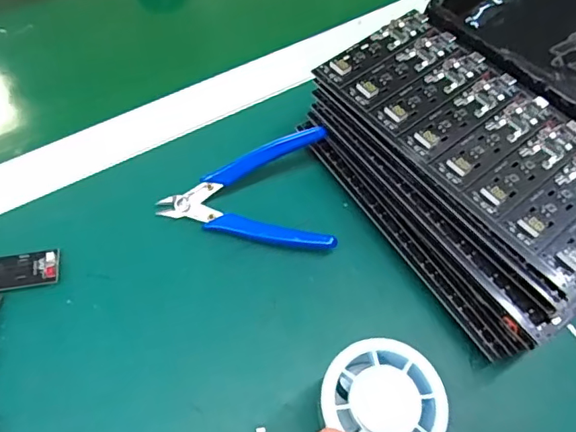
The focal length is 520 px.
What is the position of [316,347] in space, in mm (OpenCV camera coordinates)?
(17, 79, 319)

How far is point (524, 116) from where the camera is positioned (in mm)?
338

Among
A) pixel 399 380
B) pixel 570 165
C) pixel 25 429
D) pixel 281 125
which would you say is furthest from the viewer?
pixel 281 125

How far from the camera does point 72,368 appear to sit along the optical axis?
30.1 centimetres

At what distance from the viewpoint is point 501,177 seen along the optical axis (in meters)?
0.313

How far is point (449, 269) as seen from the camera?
326mm

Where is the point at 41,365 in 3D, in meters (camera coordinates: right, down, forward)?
(-0.145, 0.088, 0.299)

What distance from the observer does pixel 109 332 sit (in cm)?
31.5

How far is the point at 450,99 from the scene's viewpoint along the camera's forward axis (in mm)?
343

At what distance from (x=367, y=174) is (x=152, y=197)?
5.86 inches

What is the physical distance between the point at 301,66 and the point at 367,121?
0.102 metres

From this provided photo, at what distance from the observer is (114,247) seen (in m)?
0.341

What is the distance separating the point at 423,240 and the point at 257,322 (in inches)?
4.51

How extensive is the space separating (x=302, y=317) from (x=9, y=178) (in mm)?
234

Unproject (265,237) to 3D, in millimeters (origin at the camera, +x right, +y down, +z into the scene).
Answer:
(-15, 14, 349)

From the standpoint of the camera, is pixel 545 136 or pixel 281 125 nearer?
pixel 545 136

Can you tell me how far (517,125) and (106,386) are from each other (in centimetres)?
29.3

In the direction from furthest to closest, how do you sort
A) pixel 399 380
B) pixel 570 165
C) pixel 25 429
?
pixel 570 165 → pixel 25 429 → pixel 399 380

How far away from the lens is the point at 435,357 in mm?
329

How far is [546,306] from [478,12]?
0.788ft

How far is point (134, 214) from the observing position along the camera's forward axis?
0.355 meters

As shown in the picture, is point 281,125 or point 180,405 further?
point 281,125
